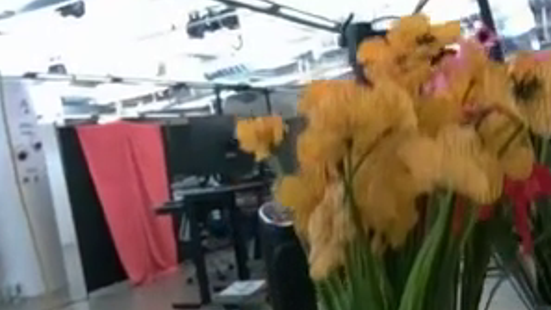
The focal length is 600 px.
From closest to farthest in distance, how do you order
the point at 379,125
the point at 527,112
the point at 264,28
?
the point at 527,112 < the point at 379,125 < the point at 264,28

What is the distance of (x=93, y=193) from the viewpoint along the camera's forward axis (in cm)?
582.1

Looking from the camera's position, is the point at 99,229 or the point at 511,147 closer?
the point at 511,147

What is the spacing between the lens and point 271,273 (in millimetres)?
1718

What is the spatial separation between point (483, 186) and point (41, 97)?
605.9 centimetres

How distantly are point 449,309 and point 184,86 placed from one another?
18.203 feet

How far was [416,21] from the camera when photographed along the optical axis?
0.254m

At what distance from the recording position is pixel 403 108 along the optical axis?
0.219 meters

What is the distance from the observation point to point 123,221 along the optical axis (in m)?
5.745

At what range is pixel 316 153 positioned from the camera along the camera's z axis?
23.2 centimetres

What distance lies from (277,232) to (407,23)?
1480 millimetres

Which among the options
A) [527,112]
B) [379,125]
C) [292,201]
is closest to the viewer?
[527,112]

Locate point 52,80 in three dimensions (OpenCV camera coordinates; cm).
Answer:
(-199.7, -65.1, 575.4)

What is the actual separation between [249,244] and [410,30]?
15.211 ft

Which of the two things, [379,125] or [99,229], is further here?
[99,229]

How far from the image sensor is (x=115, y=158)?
5781 mm

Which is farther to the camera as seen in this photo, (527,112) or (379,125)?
(379,125)

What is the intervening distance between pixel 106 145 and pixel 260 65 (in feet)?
5.288

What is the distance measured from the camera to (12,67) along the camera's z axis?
5.663 meters

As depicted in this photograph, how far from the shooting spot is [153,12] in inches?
223.49

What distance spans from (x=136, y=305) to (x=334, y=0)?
10.043ft

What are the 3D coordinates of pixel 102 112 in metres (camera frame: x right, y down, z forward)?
(-1.588, -0.379, 5.847)

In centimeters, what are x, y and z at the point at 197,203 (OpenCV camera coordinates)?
(-53.9, 34.8, 429.9)
